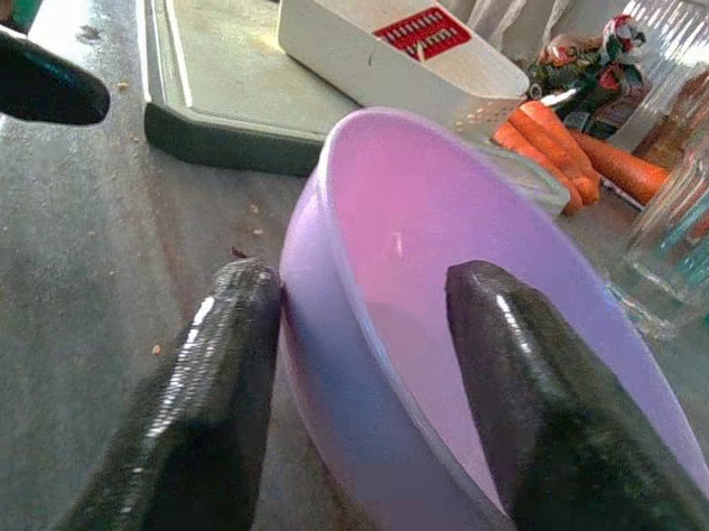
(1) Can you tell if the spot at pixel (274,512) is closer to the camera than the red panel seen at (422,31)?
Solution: Yes
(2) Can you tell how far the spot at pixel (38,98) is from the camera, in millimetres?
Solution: 151
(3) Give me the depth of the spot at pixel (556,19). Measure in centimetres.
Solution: 74.5
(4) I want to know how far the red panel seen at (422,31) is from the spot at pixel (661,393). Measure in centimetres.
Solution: 30.8
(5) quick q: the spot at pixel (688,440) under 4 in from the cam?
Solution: No
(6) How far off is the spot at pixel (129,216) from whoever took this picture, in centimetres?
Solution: 18.5
